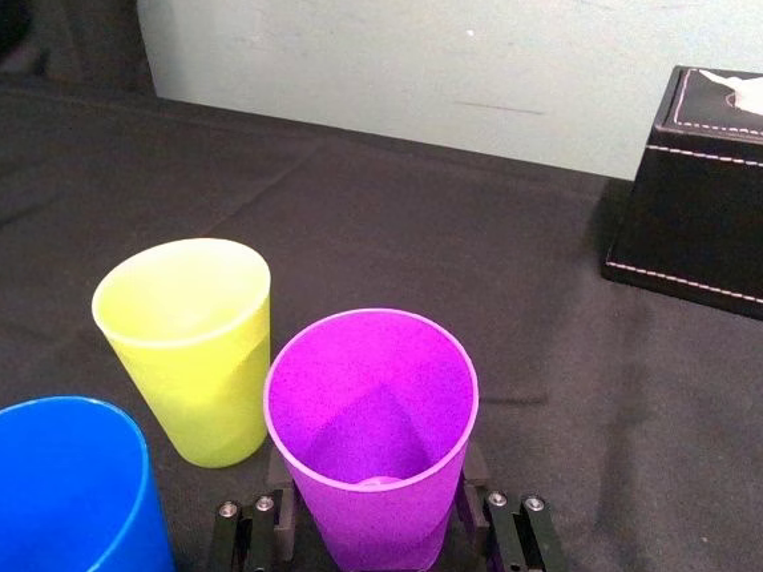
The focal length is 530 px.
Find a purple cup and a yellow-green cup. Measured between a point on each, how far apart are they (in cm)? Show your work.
Purple cup: at (371, 426), depth ≈ 18.4 cm
Yellow-green cup: at (186, 346), depth ≈ 16.8 cm
Difference across the image ≈ 6.7 cm
Depth difference = 18.4 - 16.8 = 1.6 cm
Total distance = √(difference across the image² + depth difference²) = √(6.7² + 1.6²) = 6.9 cm
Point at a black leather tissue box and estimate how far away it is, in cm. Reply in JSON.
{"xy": [697, 186], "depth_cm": 26.7}
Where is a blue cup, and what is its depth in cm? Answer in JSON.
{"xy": [39, 507], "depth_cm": 16.8}
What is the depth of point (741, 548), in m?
0.192
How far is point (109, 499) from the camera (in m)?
0.176
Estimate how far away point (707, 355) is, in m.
0.269
